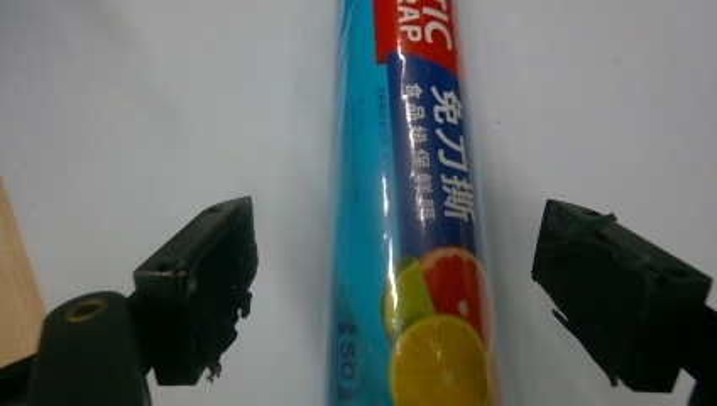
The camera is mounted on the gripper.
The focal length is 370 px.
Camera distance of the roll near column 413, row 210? around 117 millimetres
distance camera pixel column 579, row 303 around 79 millimetres
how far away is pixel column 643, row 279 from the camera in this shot around 63 millimetres
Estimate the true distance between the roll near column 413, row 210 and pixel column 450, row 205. around 13 millimetres
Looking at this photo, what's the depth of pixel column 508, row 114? around 197 millimetres
